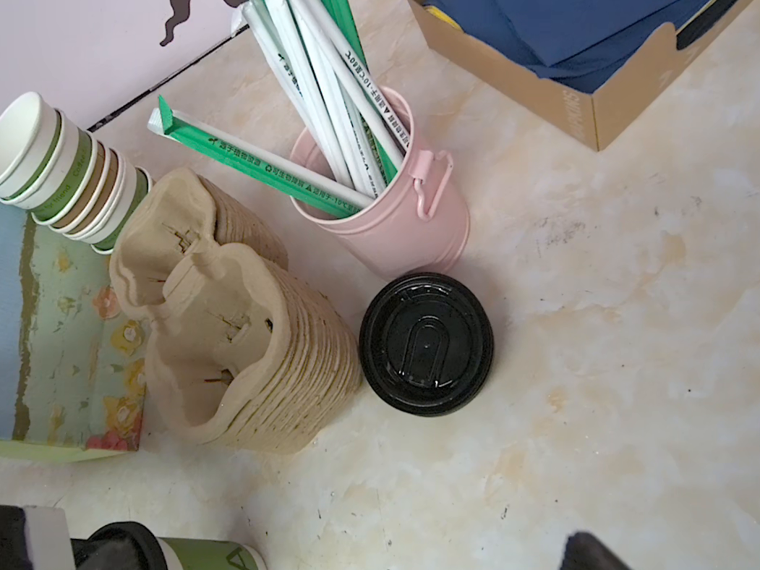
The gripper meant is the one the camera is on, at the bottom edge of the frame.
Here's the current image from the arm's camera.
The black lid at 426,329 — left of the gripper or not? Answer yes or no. No.
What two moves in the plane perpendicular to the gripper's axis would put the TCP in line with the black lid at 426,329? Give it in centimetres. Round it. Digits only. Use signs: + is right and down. 6, 9
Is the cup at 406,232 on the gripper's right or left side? right
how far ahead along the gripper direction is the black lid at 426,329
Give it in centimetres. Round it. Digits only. 23
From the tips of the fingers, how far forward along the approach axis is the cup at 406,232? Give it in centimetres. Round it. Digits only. 24
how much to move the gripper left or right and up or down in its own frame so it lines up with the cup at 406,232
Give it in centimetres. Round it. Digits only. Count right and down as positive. 4, 3
